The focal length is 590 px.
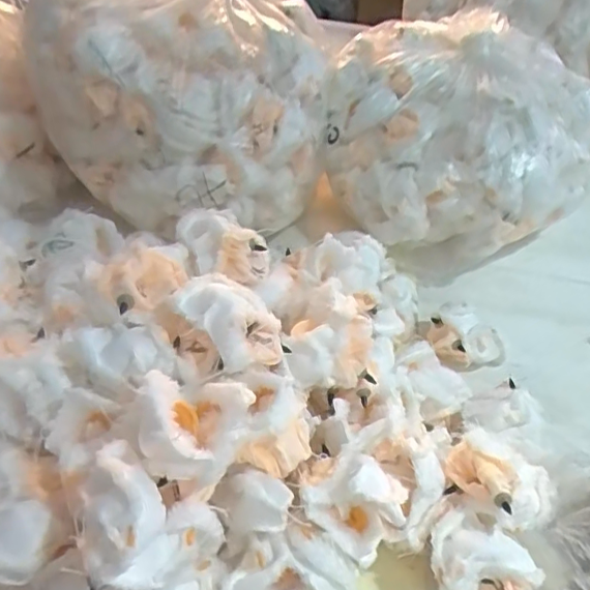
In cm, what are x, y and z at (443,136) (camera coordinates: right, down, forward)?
(12.5, -13.3, 50.4)

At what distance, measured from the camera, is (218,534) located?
27.2cm

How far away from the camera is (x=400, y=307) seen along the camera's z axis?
0.47 meters

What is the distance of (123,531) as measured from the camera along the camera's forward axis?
0.770ft

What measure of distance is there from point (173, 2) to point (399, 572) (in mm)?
454

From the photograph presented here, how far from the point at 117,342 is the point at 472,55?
0.41m

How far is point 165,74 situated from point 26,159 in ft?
0.51

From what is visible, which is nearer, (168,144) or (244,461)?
(244,461)

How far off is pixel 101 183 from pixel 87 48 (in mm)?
112

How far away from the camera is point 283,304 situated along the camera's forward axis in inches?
14.44

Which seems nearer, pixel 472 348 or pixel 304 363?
pixel 304 363

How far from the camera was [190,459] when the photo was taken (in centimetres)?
24.9

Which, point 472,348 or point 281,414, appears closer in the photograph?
point 281,414

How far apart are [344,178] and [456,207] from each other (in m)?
0.11

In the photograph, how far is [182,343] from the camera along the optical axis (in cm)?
30.9

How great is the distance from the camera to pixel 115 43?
45.6 cm

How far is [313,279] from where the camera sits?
1.266ft

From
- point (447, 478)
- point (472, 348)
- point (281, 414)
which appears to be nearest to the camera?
point (281, 414)

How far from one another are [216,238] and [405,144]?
0.754 ft

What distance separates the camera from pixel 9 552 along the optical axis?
0.26 metres

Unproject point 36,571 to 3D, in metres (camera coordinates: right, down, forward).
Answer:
(-0.119, 0.127, 0.262)

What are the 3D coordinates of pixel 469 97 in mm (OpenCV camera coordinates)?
(149, -168, 514)

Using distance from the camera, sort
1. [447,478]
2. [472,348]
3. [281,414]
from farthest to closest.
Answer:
[472,348]
[447,478]
[281,414]
